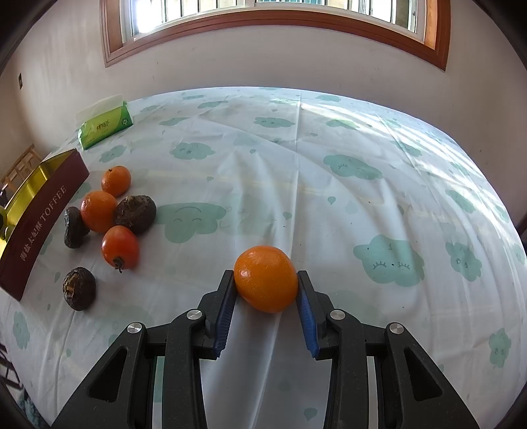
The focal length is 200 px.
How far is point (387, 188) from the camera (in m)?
0.188
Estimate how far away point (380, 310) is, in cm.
11.0
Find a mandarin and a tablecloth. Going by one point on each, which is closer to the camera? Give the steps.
Mandarin: at (266, 279), depth ≈ 10.1 cm
Tablecloth: at (329, 198), depth ≈ 17.7 cm
Comparison: 10.1 < 17.7
Closer to the camera: mandarin
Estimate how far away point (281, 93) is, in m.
0.424
